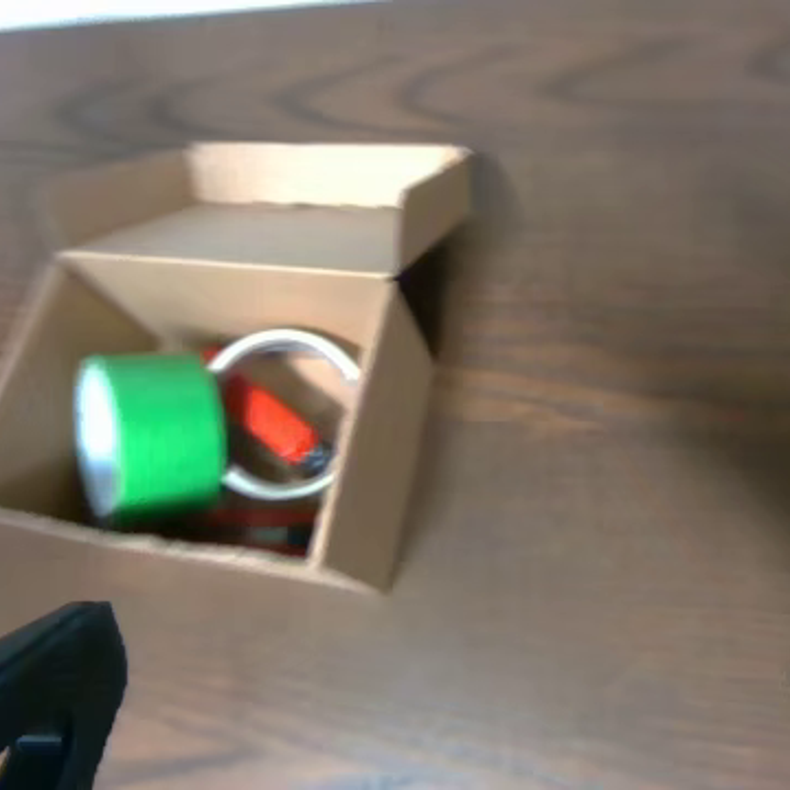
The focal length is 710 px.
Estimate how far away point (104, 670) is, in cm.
9.2
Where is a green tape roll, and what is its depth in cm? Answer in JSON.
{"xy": [152, 437], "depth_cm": 32.9}
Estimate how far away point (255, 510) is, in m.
0.39
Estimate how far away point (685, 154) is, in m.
0.45
